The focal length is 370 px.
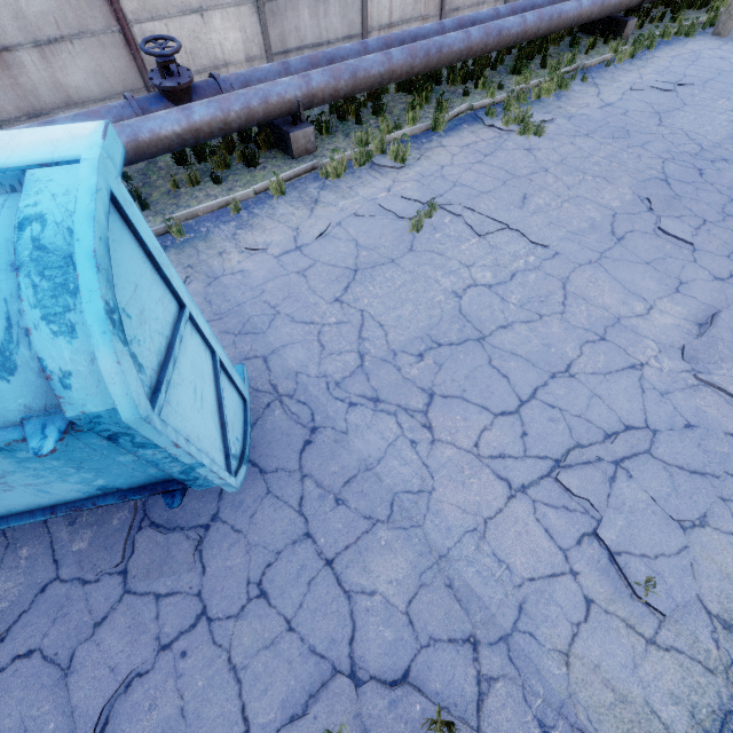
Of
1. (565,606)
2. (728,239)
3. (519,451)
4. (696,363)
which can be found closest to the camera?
(565,606)

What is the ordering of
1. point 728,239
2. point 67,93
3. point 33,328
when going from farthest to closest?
point 67,93, point 728,239, point 33,328

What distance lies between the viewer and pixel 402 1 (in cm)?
993

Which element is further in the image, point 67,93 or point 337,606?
point 67,93

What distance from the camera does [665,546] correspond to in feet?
10.8

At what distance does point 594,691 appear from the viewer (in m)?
2.77

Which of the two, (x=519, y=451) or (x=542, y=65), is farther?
(x=542, y=65)

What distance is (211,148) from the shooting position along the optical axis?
8070 mm

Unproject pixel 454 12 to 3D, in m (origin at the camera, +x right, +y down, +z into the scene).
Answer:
(2.64, -10.67, 11.03)

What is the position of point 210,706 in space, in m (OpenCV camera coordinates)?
(-1.18, 2.55, 2.76)

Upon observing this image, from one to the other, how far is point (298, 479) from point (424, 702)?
6.64ft

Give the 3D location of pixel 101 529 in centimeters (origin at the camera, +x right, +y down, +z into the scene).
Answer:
(-250, 154, 346)

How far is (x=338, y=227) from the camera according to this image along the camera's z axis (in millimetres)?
6277

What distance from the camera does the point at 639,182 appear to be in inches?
273

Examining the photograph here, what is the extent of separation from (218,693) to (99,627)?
117 centimetres

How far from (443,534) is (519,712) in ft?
4.23

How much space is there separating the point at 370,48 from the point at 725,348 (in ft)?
29.3

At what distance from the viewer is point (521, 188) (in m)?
6.89

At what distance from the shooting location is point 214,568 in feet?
10.8

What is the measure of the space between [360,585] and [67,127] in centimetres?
379

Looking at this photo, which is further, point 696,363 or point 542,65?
point 542,65

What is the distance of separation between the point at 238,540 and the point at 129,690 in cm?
123

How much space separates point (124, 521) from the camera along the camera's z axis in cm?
347
